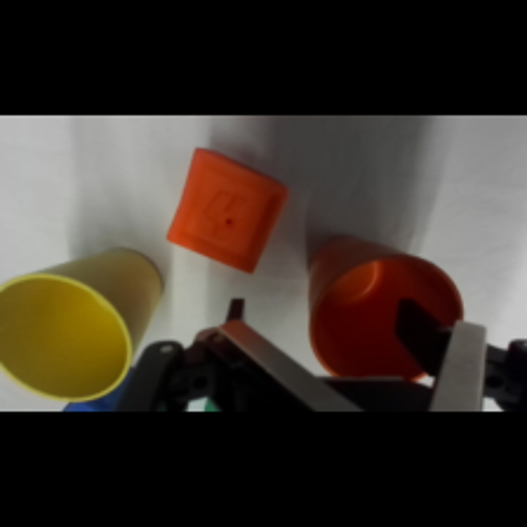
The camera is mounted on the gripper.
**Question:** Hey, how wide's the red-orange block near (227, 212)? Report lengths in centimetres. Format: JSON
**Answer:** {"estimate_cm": 5.2}

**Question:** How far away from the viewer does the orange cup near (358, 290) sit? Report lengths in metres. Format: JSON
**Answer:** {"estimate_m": 0.225}

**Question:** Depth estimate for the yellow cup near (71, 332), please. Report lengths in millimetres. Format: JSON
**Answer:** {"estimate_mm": 200}

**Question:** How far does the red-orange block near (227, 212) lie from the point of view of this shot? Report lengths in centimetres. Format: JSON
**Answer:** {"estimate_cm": 16.0}

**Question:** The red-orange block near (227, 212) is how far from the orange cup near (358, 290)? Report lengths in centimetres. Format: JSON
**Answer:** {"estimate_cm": 12.6}

